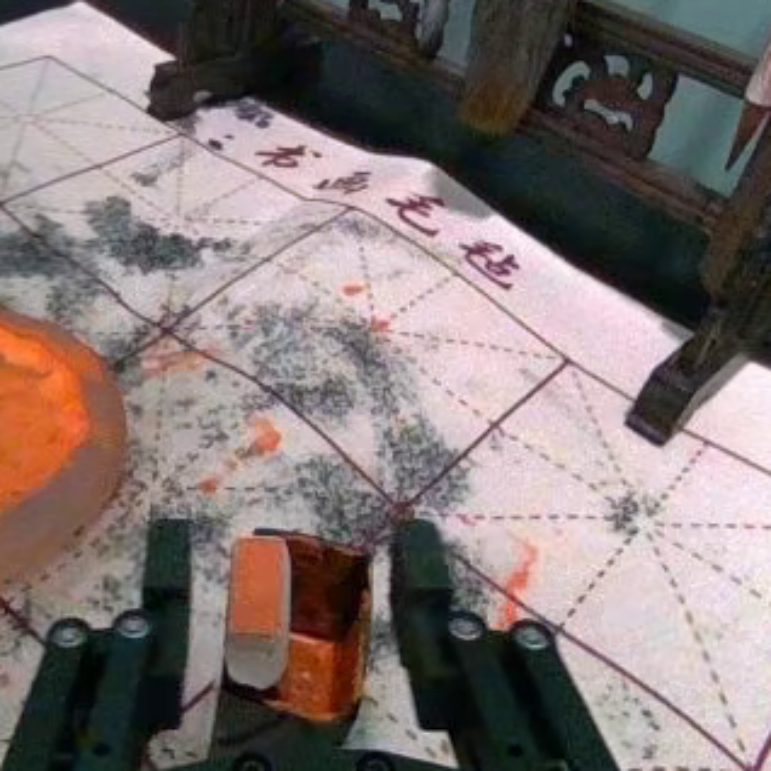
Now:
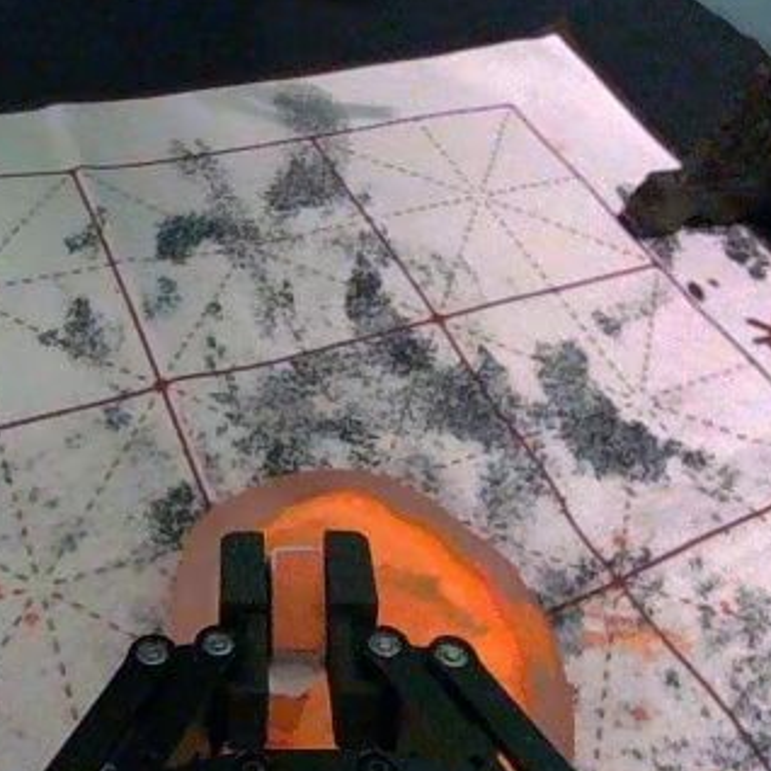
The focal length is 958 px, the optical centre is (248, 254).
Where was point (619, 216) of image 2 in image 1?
[147, 110]
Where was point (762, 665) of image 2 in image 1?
[275, 344]
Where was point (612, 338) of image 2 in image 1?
[149, 187]
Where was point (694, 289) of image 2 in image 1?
[213, 143]
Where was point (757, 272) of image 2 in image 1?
[262, 123]
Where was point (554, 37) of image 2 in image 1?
[79, 3]
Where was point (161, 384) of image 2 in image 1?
out of view
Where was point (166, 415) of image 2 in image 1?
out of view
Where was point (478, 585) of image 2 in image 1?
[35, 345]
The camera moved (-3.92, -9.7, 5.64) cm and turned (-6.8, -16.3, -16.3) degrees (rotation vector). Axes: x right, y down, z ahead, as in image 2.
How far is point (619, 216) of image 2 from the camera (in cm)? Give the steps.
Match in image 1: (147, 110)
Lens distortion: small
Without the rotation = (147, 110) rotated by (6.8, 16.3, 16.3) degrees = (483, 4)
Parallax in y = 4 - 216 = -212 px
Pixels from centre = 4 - 254 = -250 px
Depth = (focal length · move down - pixels from centre · move ahead) / parallax = (958 · (-9.7) - (-250) · 5.64) / (-212) = (-9292.6 - (-1410)) / (-212) = -7882.6 / (-212) = 37.2 cm
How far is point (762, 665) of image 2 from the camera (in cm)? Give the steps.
Match in image 1: (275, 344)
Lens distortion: small
Without the rotation = (275, 344) rotated by (6.8, 16.3, 16.3) degrees = (542, 276)
Parallax in y = 276 - 665 = -389 px
Pixels from centre = 276 - 254 = 22 px
Depth = (focal length · move down - pixels from centre · move ahead) / parallax = (958 · (-9.7) - 22 · 5.64) / (-389) = (-9292.6 - 124.08) / (-389) = -9416.68 / (-389) = 24.2 cm
